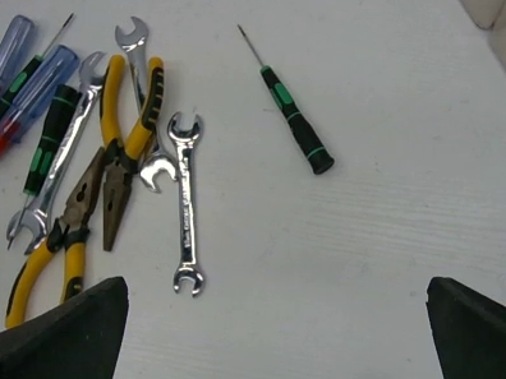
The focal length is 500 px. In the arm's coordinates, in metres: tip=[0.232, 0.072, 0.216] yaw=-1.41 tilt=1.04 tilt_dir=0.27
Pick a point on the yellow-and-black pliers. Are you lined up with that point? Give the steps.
Yellow-and-black pliers: at (90, 203)
Spot straight below the gripper: (335, 298)
Offset right in the picture ≈ -0.197 m
Offset up in the picture ≈ 0.080 m
Picture right, in the arm's axes = (cos(yaw), sin(yaw)) = (cos(-1.41), sin(-1.41)) = (0.160, -0.987)
Picture up, in the arm's axes = (-sin(yaw), cos(yaw)) = (0.987, 0.160)
Move = offset right * picture right + offset up * picture up = -0.197 * (0.160, -0.987) + 0.080 * (0.987, 0.160) = (0.047, 0.207) m
Target = tip + move = (0.232, 0.072) + (0.047, 0.207) = (0.279, 0.279) m
Distance to move = sqrt(0.047^2 + 0.207^2) = 0.212 m
Lined up (within 0.02 m)? 0.212 >= 0.02, so no
